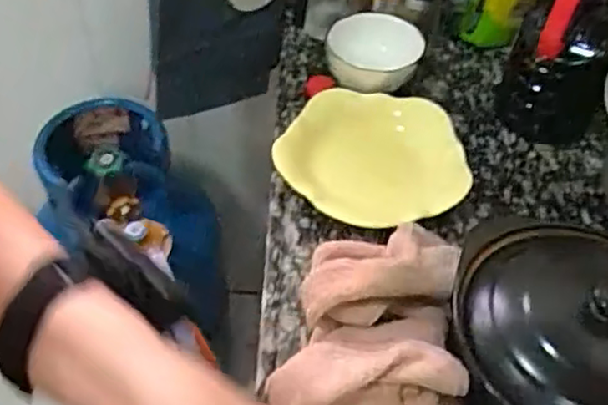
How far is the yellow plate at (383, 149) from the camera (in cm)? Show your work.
Endpoints: (271, 158), (466, 158)
Actual size ≈ 21.2 cm
Apparent size = 466 - 271 = 195 px
Focal length ≈ 670 px
Depth = focal length * actual size / apparent size = 670 * 21.2 / 195 = 72.8 cm
